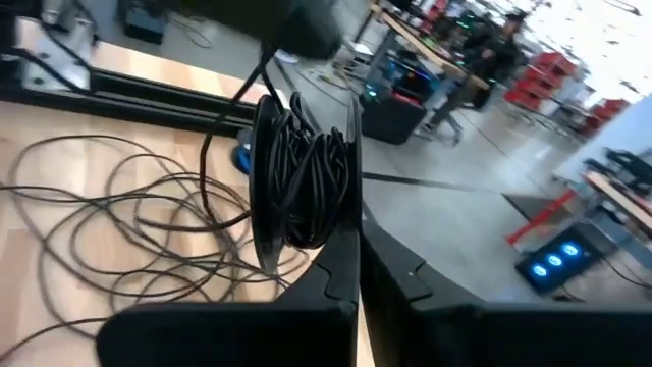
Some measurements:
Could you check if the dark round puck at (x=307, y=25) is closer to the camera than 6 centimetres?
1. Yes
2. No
2. No
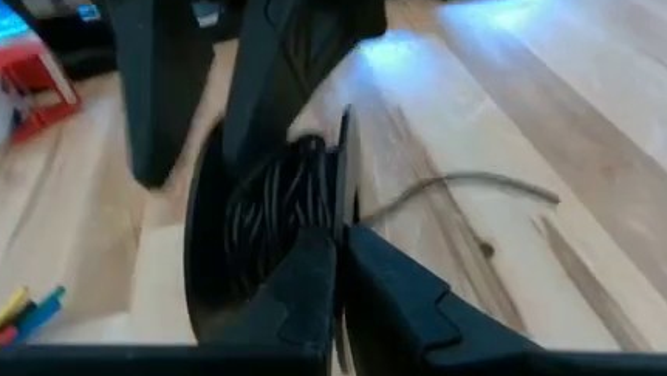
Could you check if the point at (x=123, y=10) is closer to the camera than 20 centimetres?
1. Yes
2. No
1. Yes
